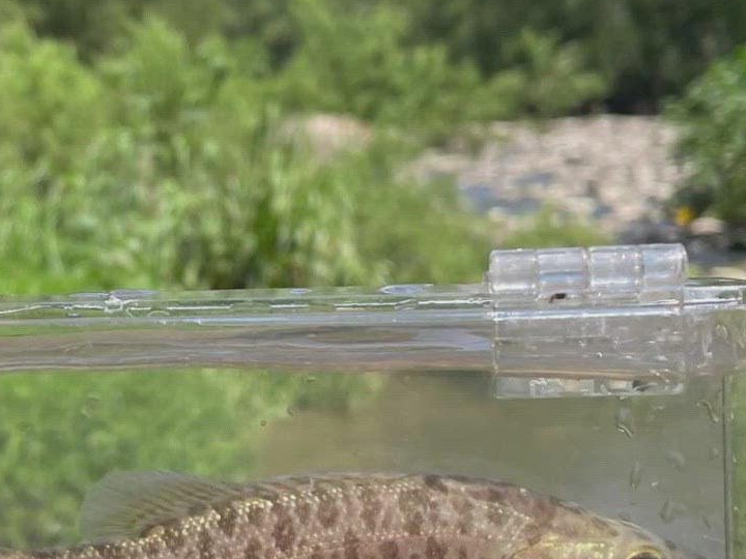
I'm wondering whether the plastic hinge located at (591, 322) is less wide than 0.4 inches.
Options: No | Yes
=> No
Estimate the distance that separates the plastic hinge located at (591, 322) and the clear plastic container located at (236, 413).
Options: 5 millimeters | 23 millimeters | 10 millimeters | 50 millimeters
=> 50 millimeters
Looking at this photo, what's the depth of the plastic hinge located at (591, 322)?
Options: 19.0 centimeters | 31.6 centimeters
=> 19.0 centimeters
